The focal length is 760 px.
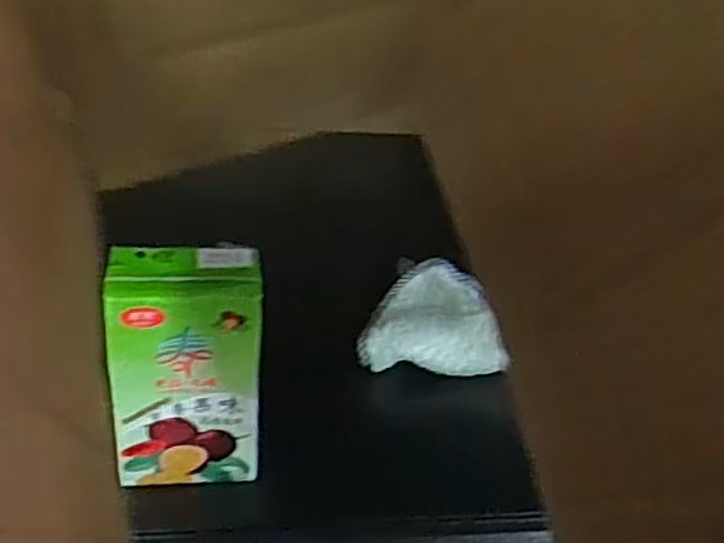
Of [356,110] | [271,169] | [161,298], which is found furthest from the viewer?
[271,169]

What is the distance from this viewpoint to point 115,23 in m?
0.165

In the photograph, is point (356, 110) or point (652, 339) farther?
point (356, 110)

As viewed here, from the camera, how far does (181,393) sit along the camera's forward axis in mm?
333

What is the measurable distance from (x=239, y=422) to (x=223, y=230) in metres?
0.162

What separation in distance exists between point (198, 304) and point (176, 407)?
5.5 cm

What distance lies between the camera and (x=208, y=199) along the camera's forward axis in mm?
467

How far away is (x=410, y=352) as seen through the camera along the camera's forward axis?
427mm

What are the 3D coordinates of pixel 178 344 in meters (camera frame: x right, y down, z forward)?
(-0.078, 0.031, 0.319)

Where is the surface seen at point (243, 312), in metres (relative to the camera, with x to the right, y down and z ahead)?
(-0.049, 0.017, 0.315)

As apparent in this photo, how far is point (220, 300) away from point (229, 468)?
92mm

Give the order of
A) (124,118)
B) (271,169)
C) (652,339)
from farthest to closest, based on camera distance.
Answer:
(271,169)
(124,118)
(652,339)

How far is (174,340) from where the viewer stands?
1.043ft

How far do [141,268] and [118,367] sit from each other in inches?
1.69

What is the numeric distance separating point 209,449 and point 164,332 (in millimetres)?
68

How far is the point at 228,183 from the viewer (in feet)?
1.523

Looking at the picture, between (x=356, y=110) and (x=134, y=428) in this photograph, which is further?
(x=134, y=428)

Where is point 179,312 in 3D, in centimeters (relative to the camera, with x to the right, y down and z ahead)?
(-7.5, 1.7, 31.1)

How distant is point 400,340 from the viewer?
1.410 ft

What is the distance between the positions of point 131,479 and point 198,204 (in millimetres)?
182

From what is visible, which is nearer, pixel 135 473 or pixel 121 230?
pixel 135 473

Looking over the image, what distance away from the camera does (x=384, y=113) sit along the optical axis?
246mm

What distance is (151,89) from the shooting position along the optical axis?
7.76 inches
